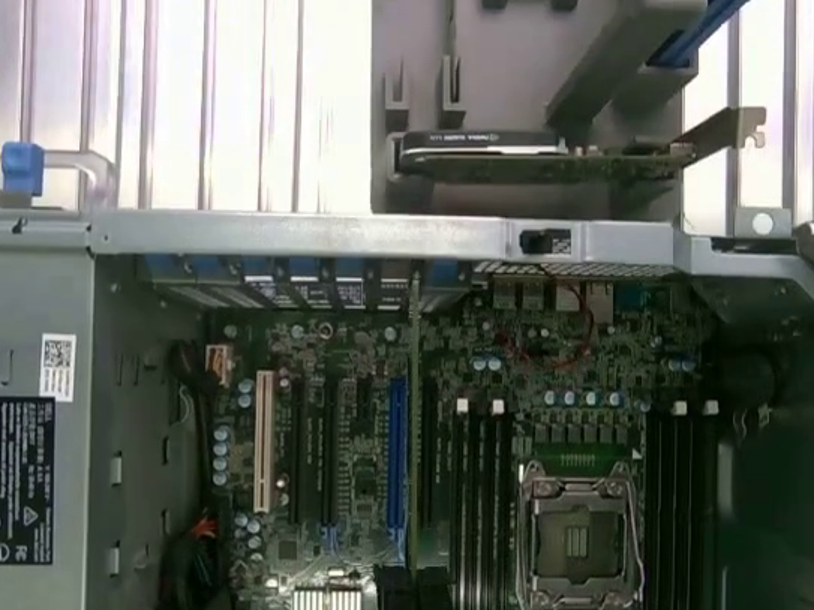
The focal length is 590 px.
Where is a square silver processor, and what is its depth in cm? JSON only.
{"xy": [580, 538], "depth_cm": 37.1}
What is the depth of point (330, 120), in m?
0.393
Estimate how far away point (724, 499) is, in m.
0.373
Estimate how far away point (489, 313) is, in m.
0.374
